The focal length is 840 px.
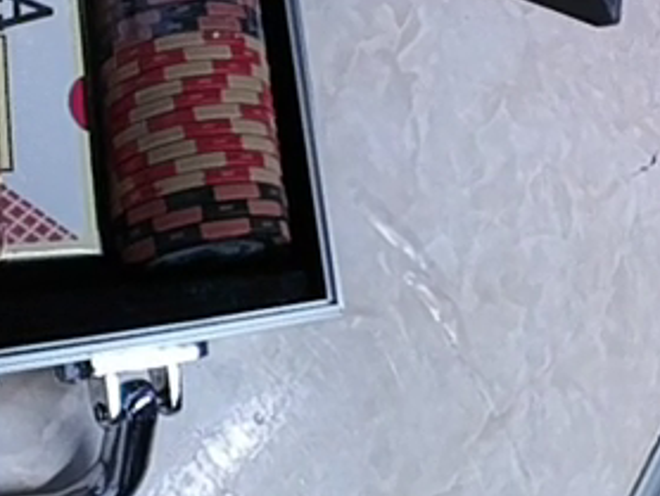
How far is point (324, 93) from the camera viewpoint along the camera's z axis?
25.4 centimetres

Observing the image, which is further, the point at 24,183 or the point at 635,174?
the point at 635,174

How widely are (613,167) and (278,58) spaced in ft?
0.72

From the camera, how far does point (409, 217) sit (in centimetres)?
27.1

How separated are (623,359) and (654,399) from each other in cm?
3.5

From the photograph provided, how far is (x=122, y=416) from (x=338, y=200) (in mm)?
108

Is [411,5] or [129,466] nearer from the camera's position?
[129,466]

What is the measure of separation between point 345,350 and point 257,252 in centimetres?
6.7

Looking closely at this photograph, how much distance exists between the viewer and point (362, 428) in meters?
0.24

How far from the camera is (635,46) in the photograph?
406 millimetres

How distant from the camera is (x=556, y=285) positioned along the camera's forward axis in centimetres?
32.3

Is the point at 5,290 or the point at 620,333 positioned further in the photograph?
the point at 620,333

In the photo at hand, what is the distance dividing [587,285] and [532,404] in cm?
6.4

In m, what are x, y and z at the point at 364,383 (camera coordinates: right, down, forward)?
(0.010, 0.040, 0.247)

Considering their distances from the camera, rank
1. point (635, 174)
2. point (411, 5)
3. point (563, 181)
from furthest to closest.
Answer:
point (635, 174) > point (563, 181) > point (411, 5)

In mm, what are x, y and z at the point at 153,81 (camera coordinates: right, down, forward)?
(-37, -35, 171)

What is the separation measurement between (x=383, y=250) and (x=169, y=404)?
10.6cm

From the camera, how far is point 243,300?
0.594 ft

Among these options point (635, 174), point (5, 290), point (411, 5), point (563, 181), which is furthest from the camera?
point (635, 174)

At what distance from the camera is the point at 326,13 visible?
0.26m

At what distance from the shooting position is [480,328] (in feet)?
0.94

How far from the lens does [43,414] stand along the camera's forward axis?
181 mm

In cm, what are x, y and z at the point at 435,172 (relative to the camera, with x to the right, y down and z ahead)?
(3.6, -2.6, 28.3)
